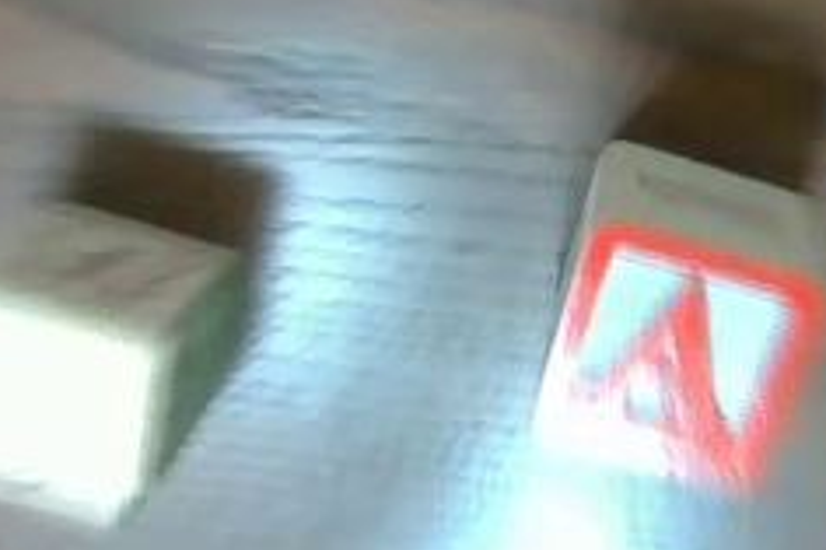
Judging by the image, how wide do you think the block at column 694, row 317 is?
0.030 metres

